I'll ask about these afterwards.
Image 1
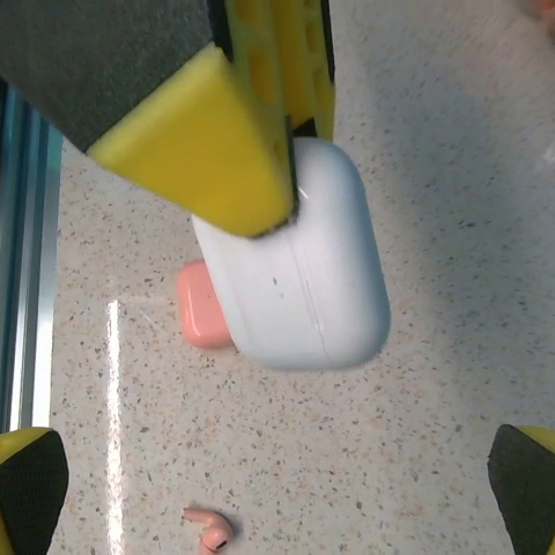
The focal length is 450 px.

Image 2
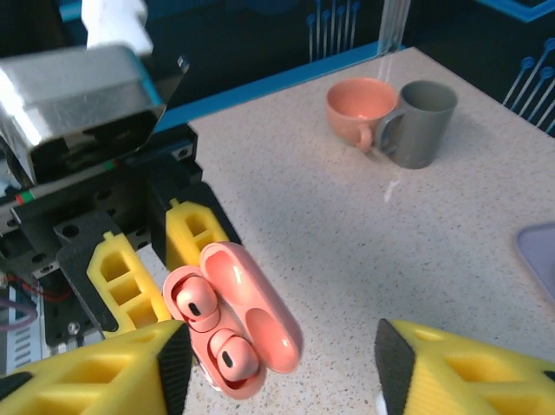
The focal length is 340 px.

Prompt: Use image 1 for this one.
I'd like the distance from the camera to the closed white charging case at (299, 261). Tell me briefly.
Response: Maybe 0.102 m.

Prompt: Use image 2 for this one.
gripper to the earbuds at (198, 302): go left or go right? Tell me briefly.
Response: Left, no doubt.

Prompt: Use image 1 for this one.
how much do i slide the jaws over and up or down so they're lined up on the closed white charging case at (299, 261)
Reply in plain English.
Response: 0.005 m to the right and 0.031 m up in the tool frame.

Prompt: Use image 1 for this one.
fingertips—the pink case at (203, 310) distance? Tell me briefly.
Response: Distance is 0.198 m.

